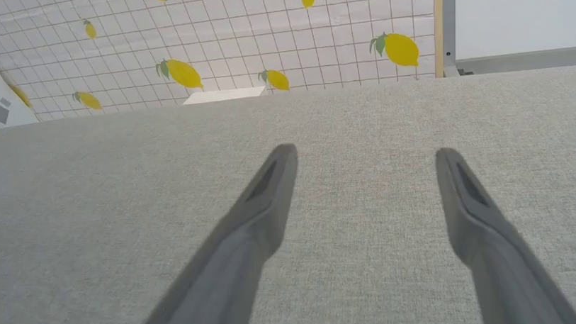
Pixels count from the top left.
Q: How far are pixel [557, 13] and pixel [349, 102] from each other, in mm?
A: 769
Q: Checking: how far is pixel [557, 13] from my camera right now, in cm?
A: 70.7
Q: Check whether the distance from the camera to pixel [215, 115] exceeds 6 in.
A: Yep
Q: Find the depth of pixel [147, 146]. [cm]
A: 33.5
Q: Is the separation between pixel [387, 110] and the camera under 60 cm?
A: Yep
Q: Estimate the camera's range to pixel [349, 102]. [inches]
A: 12.6
